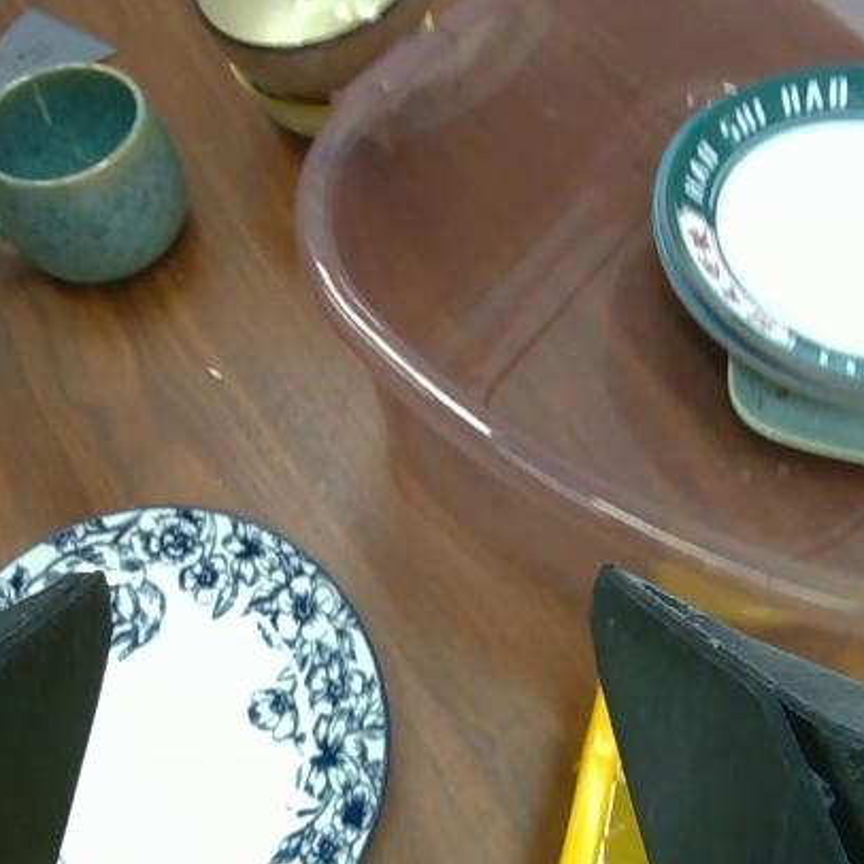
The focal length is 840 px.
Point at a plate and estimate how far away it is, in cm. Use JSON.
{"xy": [841, 198], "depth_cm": 40.1}
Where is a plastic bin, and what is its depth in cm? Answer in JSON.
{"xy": [473, 203], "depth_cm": 50.2}
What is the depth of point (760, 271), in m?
0.39
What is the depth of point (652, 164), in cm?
50.4
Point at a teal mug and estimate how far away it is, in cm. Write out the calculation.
Pixel: (105, 228)
Edges: (61, 67), (88, 282)
Size in the image = √((88 - 61)² + (282 - 67)²) = 217 px
True size ≈ 11.7 cm
Depth = focal length · true size / size in the image = 840 · 11.7 / 217 = 45.3 cm
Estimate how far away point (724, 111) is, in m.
0.43
